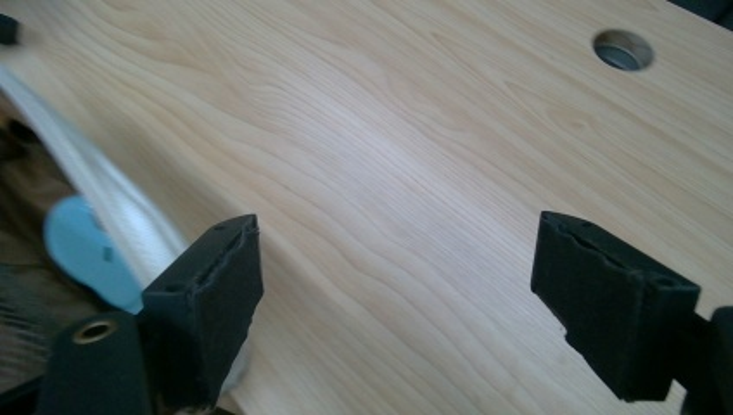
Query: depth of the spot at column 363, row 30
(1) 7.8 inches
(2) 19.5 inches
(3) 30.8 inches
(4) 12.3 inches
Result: 4
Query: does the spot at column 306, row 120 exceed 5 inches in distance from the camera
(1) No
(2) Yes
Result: 2
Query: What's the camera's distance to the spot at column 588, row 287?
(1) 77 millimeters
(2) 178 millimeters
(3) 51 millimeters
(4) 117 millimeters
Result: 1
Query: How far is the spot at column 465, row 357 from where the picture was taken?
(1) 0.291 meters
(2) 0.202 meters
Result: 2
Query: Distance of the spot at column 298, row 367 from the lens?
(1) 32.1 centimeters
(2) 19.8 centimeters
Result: 2
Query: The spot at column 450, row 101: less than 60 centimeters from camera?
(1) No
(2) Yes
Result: 2
